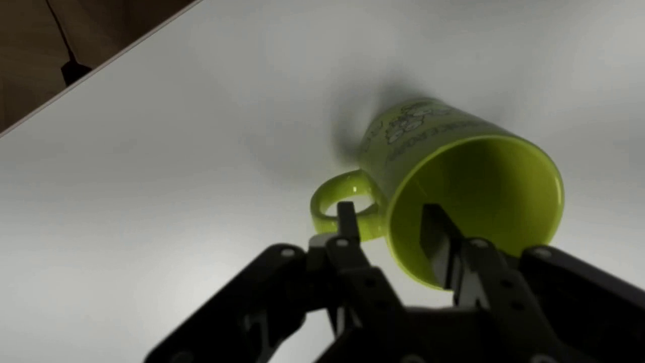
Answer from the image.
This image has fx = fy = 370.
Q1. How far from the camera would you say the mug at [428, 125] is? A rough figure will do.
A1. 19 centimeters

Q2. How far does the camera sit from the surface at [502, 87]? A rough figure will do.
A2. 25 centimeters

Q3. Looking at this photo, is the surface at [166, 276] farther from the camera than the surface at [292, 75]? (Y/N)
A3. Y

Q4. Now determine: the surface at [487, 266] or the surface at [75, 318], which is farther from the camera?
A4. The surface at [75, 318]

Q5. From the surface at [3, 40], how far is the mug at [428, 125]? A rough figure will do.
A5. 107 centimeters

